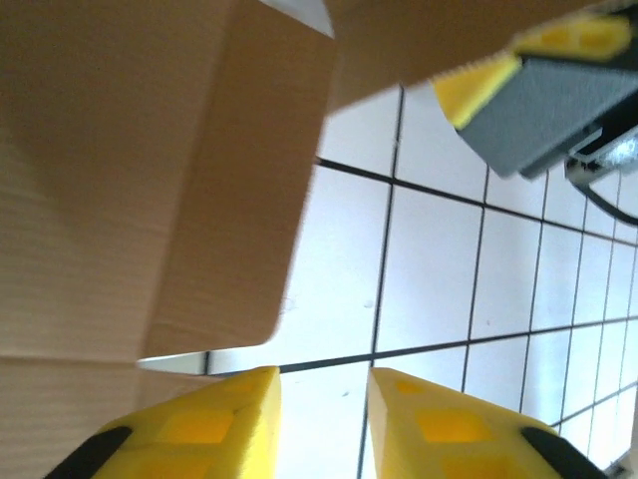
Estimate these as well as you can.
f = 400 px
Check if point (482, 224) is closer to camera than point (100, 147). (yes/no) No
distance from camera to point (460, 355)? No need to be exact. Say it as you would aloud. Two hundred eighty millimetres
When you look at this photo, can you tell me which of the two, point (319, 358) or point (208, 406), is positioned farther away from the camera that took it? Point (319, 358)
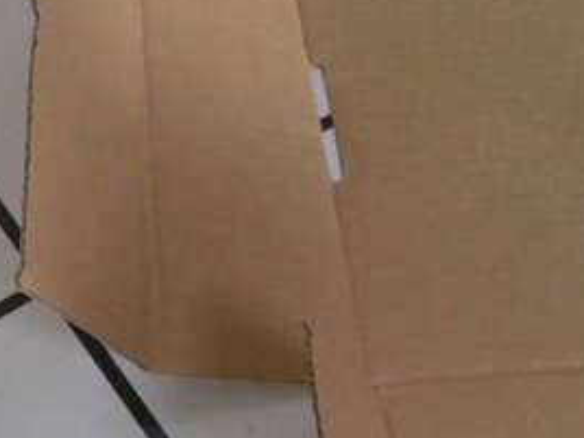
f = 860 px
Check if point (92, 399) is closer to camera than point (434, 40). (yes/no) Yes
distance from camera to point (129, 262)? No need to be exact. Say it as you would aloud. Two hundred millimetres
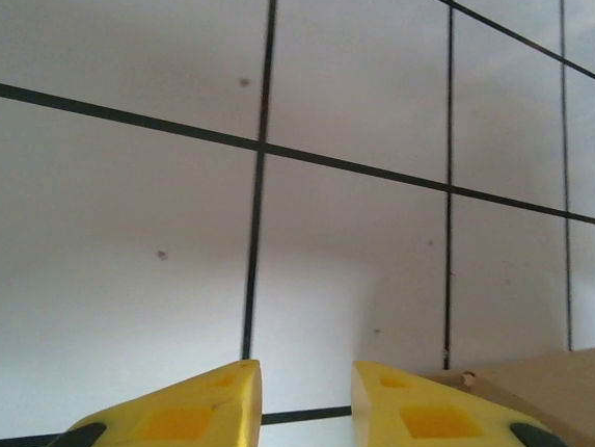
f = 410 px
Check if point (68, 68) is closer to camera than point (586, 259). (yes/no) Yes
distance from camera to point (269, 260)? No need to be exact. Say it as you would aloud. One hundred fifty-four millimetres
